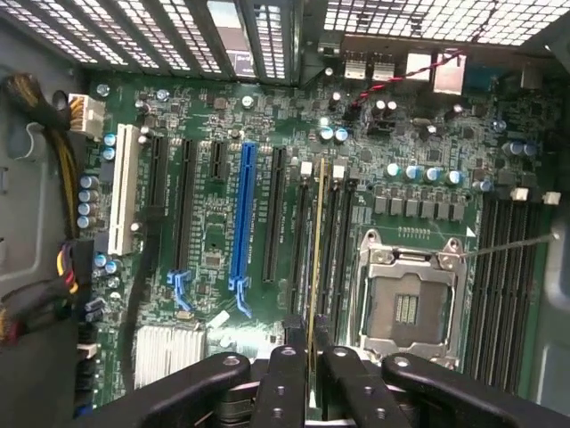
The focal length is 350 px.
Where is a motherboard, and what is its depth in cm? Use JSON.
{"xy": [309, 201], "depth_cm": 23.9}
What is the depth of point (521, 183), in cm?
23.4
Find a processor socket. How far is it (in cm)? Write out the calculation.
Pixel: (414, 287)
Edges: (364, 293), (463, 303)
Size in pixels = √((463 - 364)² + (303 - 293)²) = 100 px
Real size ≈ 6.9 cm
Distance = focal length · real size / size in pixels = 350 · 6.9 / 100 = 24.1 cm
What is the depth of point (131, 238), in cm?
24.0
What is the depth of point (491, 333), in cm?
23.7
